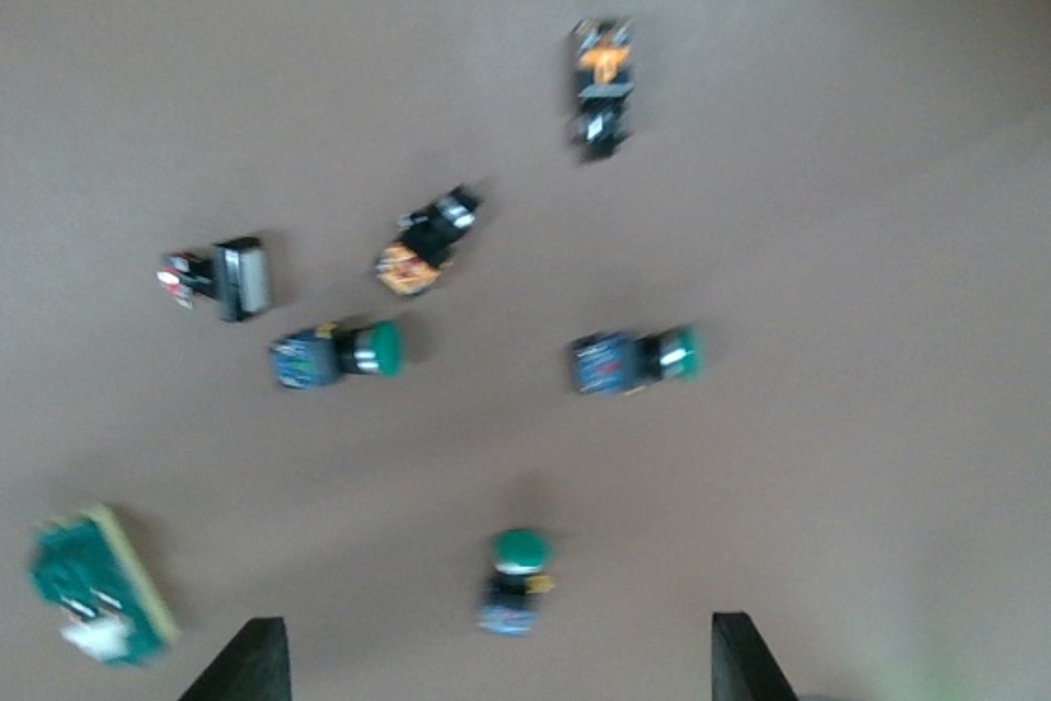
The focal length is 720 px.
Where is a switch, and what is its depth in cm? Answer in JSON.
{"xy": [97, 590], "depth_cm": 50.6}
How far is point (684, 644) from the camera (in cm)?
58.6
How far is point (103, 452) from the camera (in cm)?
51.7
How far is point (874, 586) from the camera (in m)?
0.573
